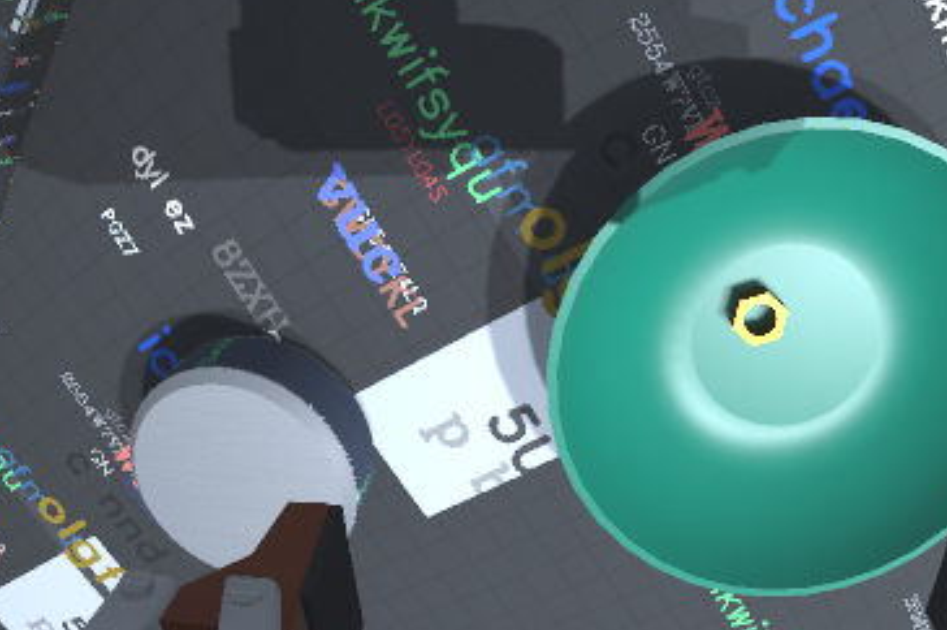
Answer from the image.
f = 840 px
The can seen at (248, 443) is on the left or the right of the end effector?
left
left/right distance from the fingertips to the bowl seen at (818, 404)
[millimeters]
right 75 millimeters
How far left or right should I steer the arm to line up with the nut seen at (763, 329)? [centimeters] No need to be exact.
right 5 centimeters
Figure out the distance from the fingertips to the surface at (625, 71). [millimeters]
171 millimeters
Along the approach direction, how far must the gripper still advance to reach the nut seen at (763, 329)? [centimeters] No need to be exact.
15 centimeters
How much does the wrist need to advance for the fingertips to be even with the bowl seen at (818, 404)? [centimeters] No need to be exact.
15 centimeters
